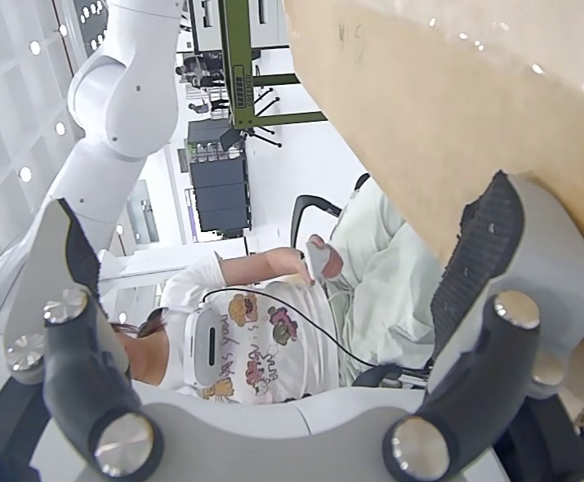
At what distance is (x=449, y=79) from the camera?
0.11 metres

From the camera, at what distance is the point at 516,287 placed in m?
0.08

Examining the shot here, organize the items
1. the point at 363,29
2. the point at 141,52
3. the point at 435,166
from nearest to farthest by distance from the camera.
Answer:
the point at 435,166, the point at 363,29, the point at 141,52

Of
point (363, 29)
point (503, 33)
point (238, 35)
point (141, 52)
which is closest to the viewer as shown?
point (503, 33)

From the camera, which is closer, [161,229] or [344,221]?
[344,221]

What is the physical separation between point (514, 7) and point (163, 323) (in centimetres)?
93.1

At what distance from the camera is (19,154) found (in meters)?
5.12

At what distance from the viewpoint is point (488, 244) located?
83mm

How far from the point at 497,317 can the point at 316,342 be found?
87.2 cm

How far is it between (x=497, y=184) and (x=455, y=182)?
42mm

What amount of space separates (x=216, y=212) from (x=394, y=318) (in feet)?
17.73

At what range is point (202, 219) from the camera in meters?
5.98

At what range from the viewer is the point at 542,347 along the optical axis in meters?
0.08

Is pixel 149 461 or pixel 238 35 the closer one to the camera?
pixel 149 461

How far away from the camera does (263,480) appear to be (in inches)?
2.30

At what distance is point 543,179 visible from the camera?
0.292 ft

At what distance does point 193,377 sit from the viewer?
802 mm

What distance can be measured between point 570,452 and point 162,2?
414 millimetres

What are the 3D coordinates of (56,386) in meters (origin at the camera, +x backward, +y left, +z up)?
(-0.068, 0.040, -0.024)

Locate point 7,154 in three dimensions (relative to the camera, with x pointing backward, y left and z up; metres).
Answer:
(-4.881, 3.792, 1.114)

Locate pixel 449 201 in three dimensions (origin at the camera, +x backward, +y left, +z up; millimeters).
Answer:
(-136, -54, 14)

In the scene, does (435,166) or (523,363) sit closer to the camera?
(523,363)

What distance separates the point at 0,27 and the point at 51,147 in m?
1.80
